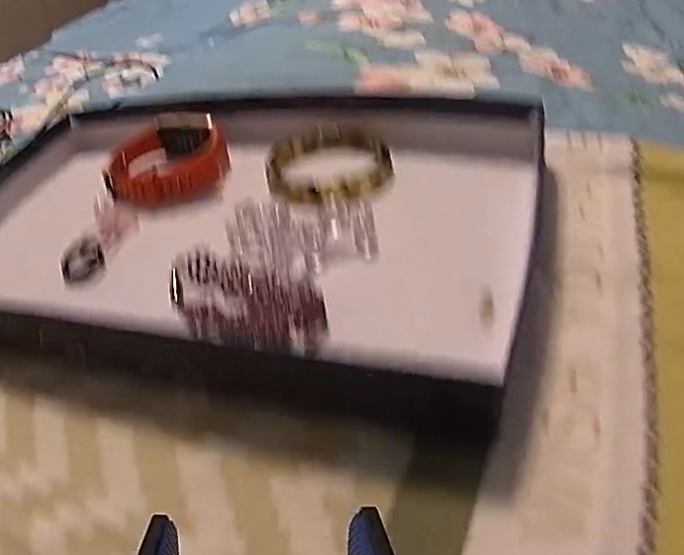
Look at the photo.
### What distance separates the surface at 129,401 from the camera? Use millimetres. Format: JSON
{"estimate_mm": 201}

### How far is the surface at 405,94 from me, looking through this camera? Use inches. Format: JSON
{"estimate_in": 12.1}

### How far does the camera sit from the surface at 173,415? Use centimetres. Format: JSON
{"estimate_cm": 19.4}

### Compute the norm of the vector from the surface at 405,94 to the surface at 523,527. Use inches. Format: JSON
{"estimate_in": 8.9}

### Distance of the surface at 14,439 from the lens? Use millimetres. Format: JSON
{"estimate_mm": 192}

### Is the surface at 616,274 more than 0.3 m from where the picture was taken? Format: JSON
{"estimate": false}

